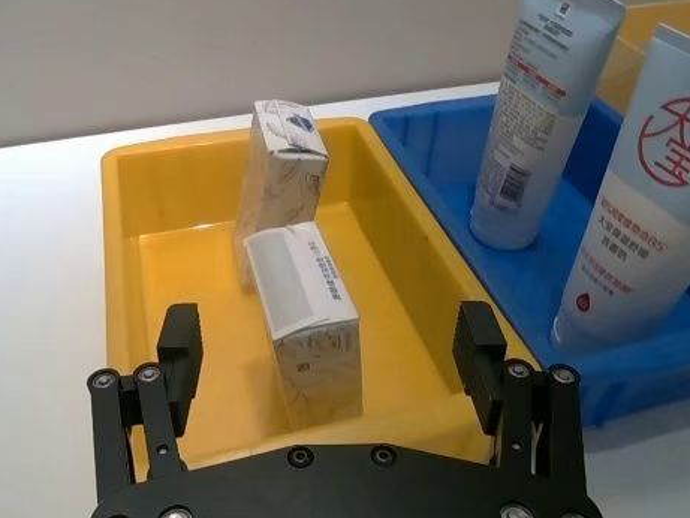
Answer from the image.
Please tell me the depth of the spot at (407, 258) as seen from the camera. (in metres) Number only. 0.367
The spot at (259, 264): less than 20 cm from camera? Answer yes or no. No.
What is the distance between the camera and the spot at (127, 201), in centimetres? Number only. 39.4
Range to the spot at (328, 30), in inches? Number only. 21.0
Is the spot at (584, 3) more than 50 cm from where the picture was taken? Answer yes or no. No.
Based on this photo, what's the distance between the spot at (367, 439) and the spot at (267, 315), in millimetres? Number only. 63
